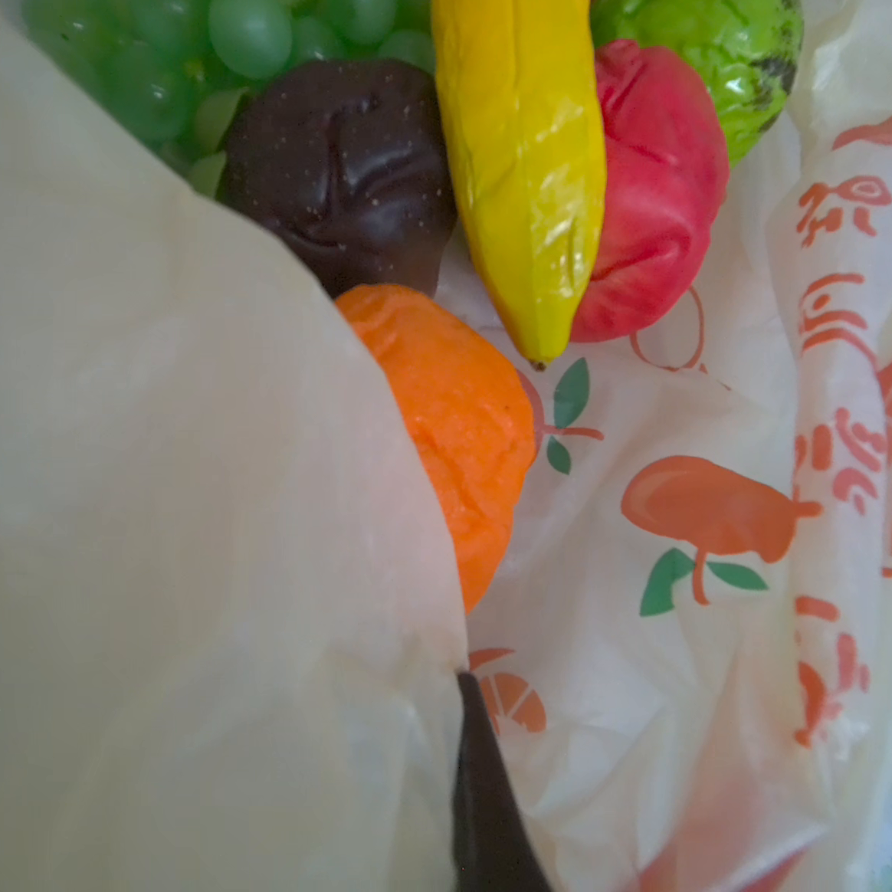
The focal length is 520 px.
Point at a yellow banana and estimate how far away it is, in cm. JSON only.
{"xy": [513, 34], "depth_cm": 10.5}
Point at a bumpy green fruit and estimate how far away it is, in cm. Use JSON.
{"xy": [727, 18], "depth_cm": 13.9}
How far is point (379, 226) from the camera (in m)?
0.115
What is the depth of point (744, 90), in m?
0.144
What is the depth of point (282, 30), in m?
0.123
